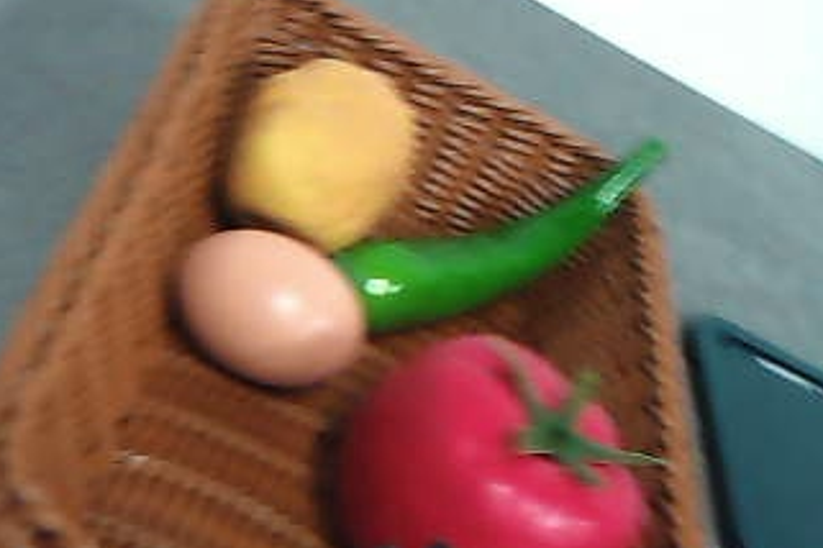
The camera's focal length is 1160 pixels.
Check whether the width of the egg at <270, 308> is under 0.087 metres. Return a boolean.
True

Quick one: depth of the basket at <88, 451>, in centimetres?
~30.1 centimetres

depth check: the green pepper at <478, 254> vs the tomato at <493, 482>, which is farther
The green pepper

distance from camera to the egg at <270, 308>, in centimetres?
~33.8 centimetres

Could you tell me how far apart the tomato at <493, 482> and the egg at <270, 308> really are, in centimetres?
~9.0 centimetres

